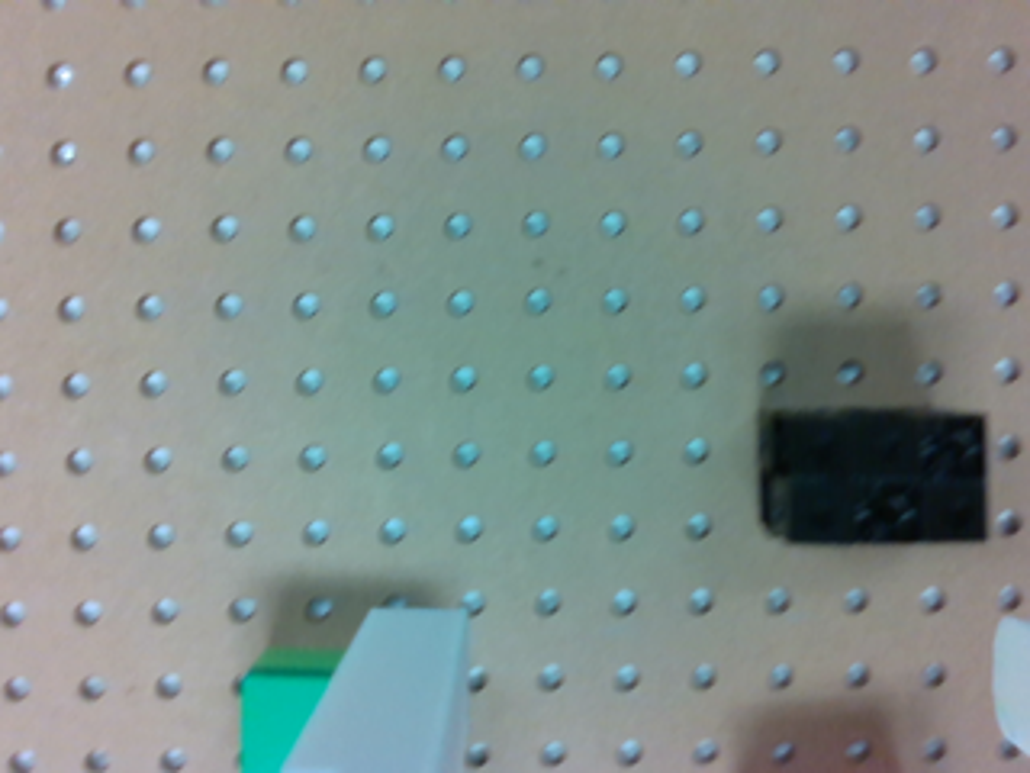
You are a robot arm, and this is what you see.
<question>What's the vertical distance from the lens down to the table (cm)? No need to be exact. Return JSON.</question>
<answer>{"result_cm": 32}</answer>
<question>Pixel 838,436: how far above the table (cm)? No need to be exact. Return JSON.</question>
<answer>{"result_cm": 4}</answer>
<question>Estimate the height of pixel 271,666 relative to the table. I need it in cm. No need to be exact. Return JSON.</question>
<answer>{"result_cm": 2}</answer>
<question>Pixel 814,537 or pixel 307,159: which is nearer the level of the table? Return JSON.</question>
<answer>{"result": "pixel 307,159"}</answer>
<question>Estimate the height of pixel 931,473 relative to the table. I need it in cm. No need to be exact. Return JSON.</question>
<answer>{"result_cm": 4}</answer>
